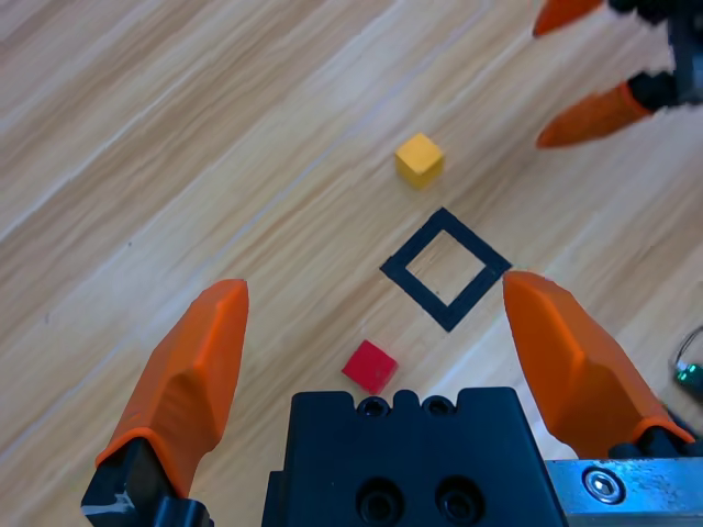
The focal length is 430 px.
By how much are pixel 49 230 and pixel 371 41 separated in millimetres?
498

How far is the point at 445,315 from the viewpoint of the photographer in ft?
1.50

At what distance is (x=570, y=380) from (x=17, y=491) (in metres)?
0.60

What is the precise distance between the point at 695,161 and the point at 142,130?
679mm

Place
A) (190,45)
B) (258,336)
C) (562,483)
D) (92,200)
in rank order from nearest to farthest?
1. (562,483)
2. (258,336)
3. (92,200)
4. (190,45)

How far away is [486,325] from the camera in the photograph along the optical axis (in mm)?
449

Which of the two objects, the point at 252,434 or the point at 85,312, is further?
the point at 85,312

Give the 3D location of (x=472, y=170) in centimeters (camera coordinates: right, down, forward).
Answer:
(14.2, -11.2, 50.1)

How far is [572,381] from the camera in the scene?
97 mm

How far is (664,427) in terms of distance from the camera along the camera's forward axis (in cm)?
7.9

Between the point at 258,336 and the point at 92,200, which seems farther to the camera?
the point at 92,200

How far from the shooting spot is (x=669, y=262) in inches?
17.29

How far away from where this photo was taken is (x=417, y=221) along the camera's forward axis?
0.49 meters

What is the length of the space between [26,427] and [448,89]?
64.3 centimetres

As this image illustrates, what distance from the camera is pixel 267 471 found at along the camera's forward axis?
1.441 ft

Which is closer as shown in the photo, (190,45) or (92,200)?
(92,200)

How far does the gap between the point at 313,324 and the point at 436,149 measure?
0.23m

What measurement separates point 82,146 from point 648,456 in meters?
0.71

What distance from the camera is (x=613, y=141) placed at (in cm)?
48.7

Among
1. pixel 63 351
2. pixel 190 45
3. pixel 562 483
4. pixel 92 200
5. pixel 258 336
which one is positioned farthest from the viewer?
pixel 190 45

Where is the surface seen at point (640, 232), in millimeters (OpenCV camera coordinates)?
(307, -37, 452)

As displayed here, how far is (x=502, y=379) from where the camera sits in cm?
43.1

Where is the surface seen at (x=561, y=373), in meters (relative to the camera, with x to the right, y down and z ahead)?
(0.050, 0.025, 0.101)
